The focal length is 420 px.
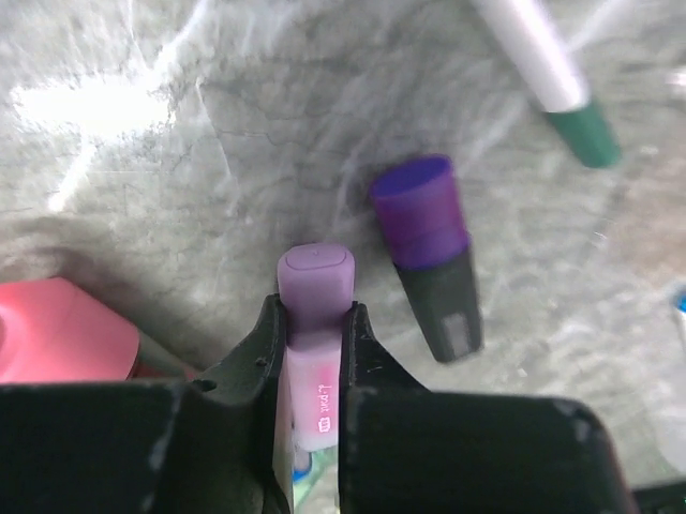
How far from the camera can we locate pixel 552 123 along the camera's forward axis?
0.130 metres

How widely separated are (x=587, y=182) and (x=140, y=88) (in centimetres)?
14.8

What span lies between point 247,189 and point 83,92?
0.047m

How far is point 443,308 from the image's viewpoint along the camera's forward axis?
158mm

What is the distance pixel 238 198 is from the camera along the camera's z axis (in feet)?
0.418

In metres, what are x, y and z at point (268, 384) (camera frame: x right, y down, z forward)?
(-0.013, 0.023, 0.075)

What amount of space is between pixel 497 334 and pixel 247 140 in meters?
0.152

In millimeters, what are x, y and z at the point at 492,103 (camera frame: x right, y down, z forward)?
(45, -46, 124)

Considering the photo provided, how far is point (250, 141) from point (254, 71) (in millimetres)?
19

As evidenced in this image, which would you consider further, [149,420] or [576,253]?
[576,253]

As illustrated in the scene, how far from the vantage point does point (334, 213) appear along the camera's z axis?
0.138 m

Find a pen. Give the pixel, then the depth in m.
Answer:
(557, 75), 0.114 m

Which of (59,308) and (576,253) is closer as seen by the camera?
(59,308)

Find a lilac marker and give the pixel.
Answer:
(315, 280)

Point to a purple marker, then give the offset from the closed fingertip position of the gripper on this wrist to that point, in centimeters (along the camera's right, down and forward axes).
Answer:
(429,257), offset (3.4, -1.8, -1.3)

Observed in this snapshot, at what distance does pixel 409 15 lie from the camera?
0.340 feet

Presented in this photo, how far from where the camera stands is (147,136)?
0.110 meters

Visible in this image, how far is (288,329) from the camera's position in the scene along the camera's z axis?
5.24 inches

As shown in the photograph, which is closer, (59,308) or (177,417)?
(177,417)

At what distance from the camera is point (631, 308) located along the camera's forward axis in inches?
8.46
